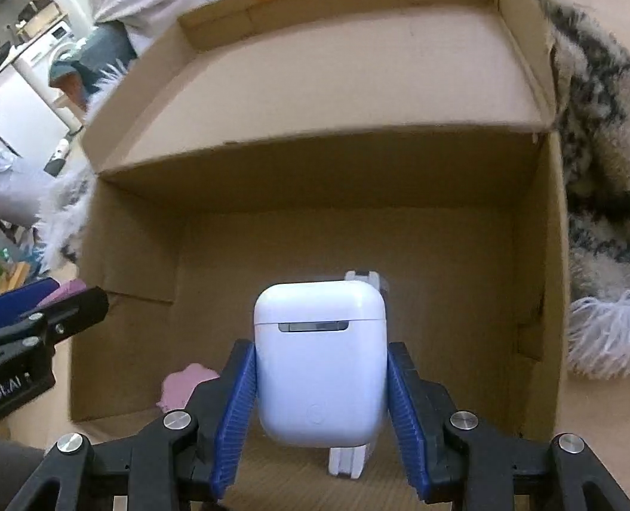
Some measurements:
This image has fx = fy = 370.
For this image, is the camera closer to pixel (153, 254) or not, when compared with pixel (203, 409)? Return a boolean.
False
Please tell me the depth of pixel (148, 201) as seen from the camera. Report lengths in cm. Just the number.
27.3
Pixel (539, 422) is how far from the camera (cm)? Just the number.
12.5
Tell me how far it is between pixel (148, 201) and pixel (138, 443). Report lengths in cm. Just the number.
24.3
What's the range from the camera to pixel (131, 326) (cm)? Just the number.
25.7
